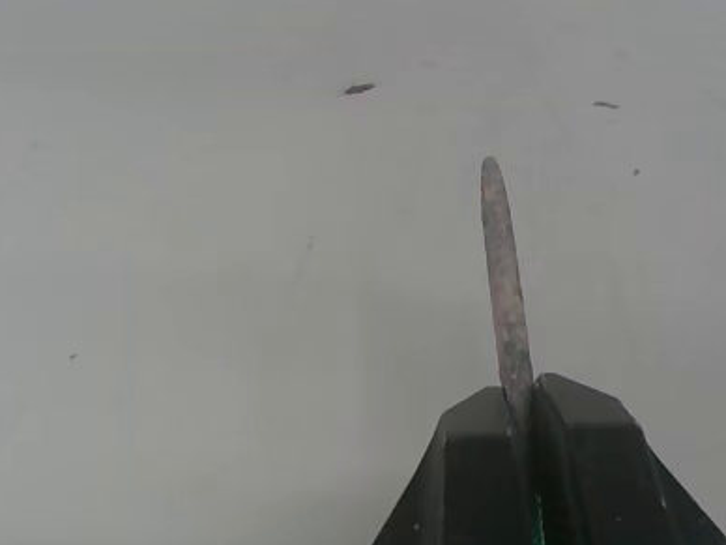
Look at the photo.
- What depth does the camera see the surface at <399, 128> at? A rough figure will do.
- 7 inches.
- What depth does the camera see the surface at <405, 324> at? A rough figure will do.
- 6 inches.
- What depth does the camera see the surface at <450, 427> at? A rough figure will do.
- 3 inches.
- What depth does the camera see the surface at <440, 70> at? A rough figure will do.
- 7 inches.
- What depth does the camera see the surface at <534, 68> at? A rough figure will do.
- 7 inches.
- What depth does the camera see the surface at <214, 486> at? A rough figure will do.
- 5 inches.
